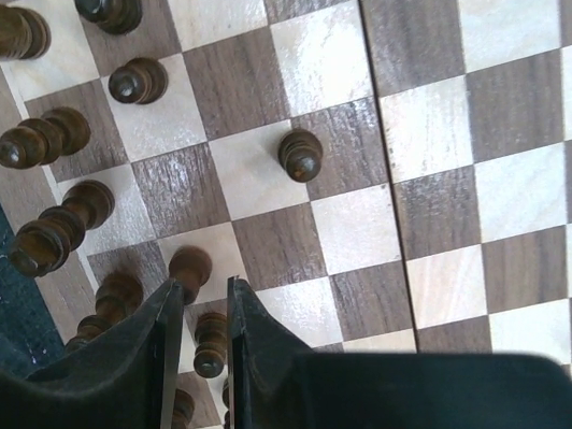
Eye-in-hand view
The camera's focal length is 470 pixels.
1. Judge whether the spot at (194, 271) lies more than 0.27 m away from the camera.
No
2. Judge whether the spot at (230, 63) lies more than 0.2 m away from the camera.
No
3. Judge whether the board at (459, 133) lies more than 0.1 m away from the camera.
Yes
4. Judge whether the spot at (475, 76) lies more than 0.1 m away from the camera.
Yes
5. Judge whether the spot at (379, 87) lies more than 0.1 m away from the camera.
Yes
